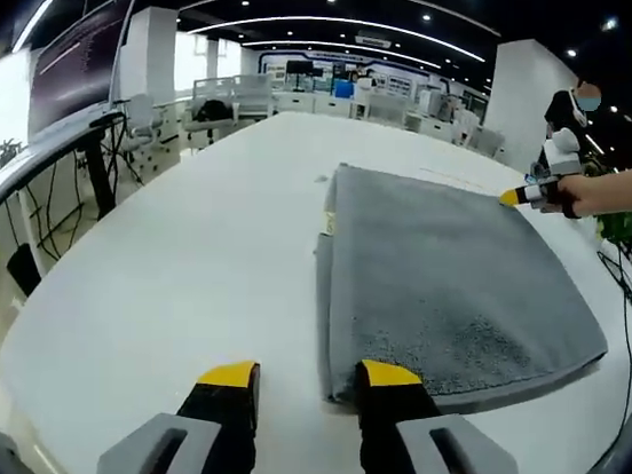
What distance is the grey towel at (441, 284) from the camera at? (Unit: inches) roughly 6.8 in
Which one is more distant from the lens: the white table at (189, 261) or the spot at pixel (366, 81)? the spot at pixel (366, 81)
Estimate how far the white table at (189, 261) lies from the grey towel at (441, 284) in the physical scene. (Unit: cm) roughly 20.7 cm
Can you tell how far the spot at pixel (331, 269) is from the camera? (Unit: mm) roughly 182 mm
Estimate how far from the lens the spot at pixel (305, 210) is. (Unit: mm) roughly 266 mm
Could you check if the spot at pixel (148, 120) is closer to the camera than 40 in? no
